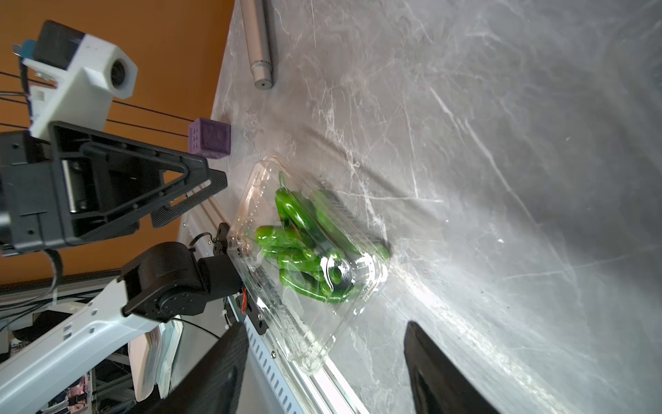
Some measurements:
- Project the fingertip-to-container near (x=307, y=322) vector onto the approach axis: how long is it? Answer in millimetres. Format: JSON
- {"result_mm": 136}
- Lateral shift needed to align the end effector with the container near (x=307, y=322)? Answer in millimetres. Format: JSON Use signs: + is left.
- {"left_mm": 23}
